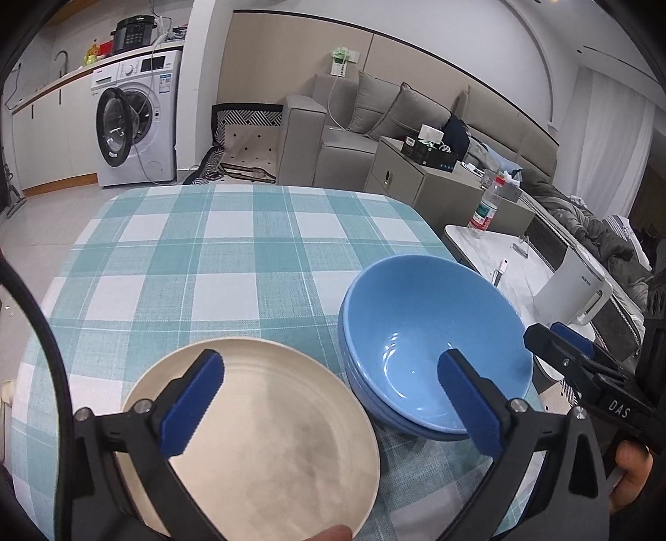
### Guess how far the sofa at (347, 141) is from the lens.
roughly 129.7 centimeters

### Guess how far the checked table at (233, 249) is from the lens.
roughly 34.1 centimeters

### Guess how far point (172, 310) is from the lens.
roughly 24.6 centimeters

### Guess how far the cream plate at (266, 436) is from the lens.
roughly 17.3 centimeters

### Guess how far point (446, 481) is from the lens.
roughly 16.9 centimeters

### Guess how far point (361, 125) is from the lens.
roughly 150.9 centimeters

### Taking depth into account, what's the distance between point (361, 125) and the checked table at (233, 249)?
roughly 157.1 centimeters

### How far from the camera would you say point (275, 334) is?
roughly 26.1 centimeters

